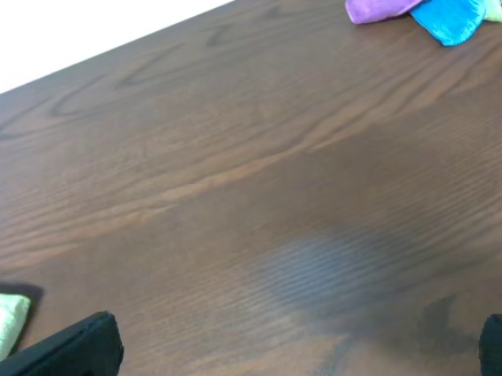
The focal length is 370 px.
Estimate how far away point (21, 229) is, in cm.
39.9
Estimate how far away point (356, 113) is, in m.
0.394
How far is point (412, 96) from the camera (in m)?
0.393
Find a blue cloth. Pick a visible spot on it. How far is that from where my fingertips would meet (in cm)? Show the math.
Where the fingertips would meet: at (294, 342), depth ≈ 9.5 cm
Blue cloth: at (450, 17), depth ≈ 42.4 cm
Forward = object depth − fingertip depth = 42.4 − 9.5 = 32.9 cm
Right of the fingertips ≈ 17.9 cm
Down from the fingertips ≈ -25.0 cm
Distance = √(forward² + right² + down²) = √(32.9² + 17.9² + (-25.0)²) = 45.0 cm
